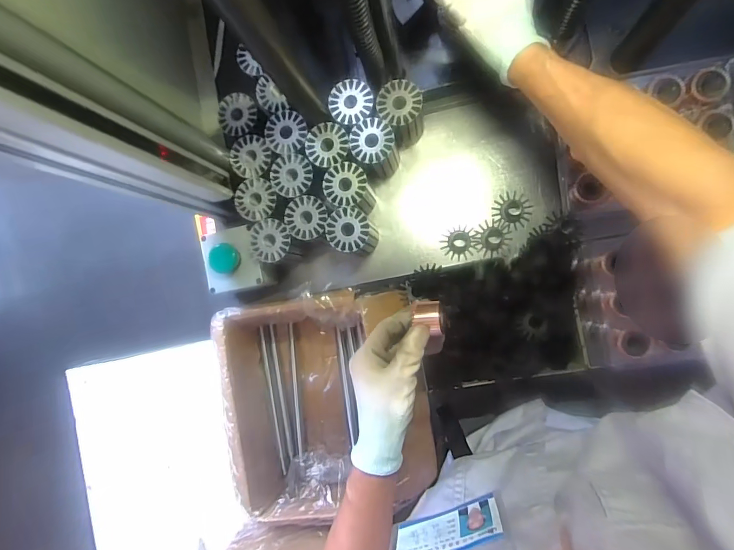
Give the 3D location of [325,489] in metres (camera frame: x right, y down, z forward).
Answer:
(-0.056, 0.291, 0.579)

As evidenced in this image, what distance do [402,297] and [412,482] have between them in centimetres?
24.7

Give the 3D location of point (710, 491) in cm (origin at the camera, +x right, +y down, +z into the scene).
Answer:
(17.1, 10.8, 21.2)

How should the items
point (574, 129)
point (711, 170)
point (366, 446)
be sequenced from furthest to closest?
1. point (366, 446)
2. point (574, 129)
3. point (711, 170)

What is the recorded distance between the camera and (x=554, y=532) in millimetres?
297

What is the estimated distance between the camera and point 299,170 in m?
0.509

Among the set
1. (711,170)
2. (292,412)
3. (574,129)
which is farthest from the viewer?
(292,412)

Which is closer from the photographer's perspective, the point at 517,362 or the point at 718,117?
the point at 718,117

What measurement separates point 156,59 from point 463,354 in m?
0.547

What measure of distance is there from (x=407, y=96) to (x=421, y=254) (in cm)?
19.4

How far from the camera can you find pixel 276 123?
0.514m

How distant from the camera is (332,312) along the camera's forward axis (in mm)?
572

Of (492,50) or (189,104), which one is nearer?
(492,50)

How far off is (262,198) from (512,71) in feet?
0.999

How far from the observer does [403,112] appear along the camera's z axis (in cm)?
49.0

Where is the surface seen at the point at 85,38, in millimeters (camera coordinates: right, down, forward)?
(-276, -232, 417)

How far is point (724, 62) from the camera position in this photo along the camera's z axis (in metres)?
0.469

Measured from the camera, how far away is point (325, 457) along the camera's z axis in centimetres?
63.1

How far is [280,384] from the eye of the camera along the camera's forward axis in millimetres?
688

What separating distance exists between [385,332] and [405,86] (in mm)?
283

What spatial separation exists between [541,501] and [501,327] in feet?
0.775

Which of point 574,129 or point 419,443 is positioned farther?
point 419,443

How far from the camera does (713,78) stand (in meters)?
0.461
